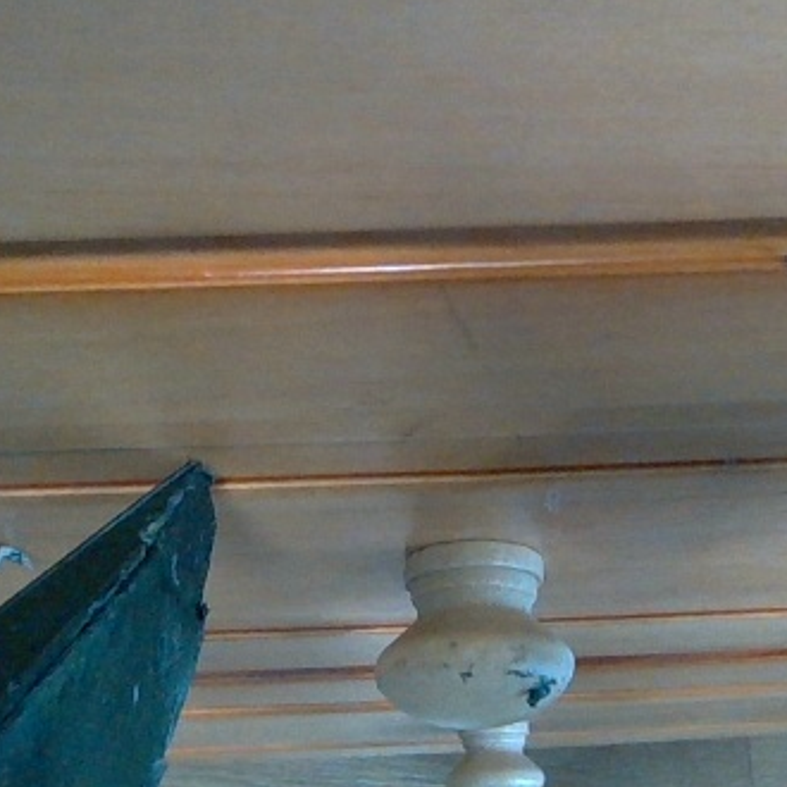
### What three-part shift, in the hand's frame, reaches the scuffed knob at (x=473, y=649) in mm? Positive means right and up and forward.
[-11, -23, -3]

